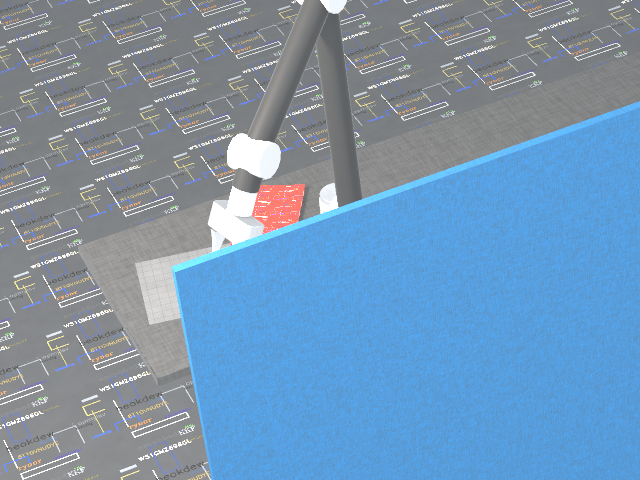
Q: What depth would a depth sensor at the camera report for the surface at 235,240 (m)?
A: Approximately 4.29 meters.
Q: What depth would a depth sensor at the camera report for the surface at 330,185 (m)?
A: Approximately 4.97 meters.
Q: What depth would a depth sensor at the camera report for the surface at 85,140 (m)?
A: Approximately 6.59 meters.
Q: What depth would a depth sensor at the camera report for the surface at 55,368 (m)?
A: Approximately 5.73 meters.
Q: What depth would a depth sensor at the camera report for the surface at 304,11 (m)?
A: Approximately 4.35 meters.
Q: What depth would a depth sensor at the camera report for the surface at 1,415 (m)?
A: Approximately 5.60 meters.
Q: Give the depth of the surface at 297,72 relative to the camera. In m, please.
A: Approximately 4.31 meters.
